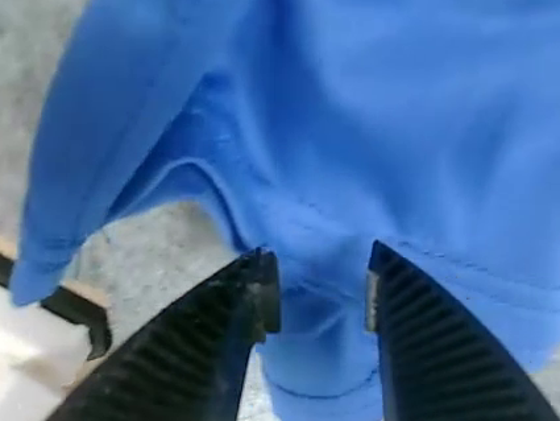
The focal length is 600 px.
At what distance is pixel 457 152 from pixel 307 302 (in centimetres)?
5.3

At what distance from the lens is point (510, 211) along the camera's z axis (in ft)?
0.436

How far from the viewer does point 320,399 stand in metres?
0.174

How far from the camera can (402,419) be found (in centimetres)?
8.6

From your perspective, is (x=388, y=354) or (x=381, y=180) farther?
(x=381, y=180)

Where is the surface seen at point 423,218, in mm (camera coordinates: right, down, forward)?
(33, 2, 137)

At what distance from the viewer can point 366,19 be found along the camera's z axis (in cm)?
11.6

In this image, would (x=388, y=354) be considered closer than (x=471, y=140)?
Yes

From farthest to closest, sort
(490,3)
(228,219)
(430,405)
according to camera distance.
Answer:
(228,219) → (490,3) → (430,405)

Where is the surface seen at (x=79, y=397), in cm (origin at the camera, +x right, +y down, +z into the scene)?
(-2.9, 2.7, 9.1)

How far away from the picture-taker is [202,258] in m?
0.161

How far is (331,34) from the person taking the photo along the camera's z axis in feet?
0.384

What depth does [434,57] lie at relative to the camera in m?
0.119

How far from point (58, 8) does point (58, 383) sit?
4.04 inches

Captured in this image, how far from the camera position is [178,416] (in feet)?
0.294

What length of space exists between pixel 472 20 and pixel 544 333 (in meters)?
0.082

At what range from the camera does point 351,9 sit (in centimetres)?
11.5

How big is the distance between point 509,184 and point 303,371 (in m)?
0.076

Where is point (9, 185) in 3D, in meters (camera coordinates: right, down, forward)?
(-0.068, -0.006, 0.156)

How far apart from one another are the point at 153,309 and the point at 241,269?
5.7cm

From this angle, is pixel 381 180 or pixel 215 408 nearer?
pixel 215 408

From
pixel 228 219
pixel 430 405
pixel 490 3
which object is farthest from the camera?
pixel 228 219

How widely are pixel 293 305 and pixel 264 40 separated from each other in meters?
0.067
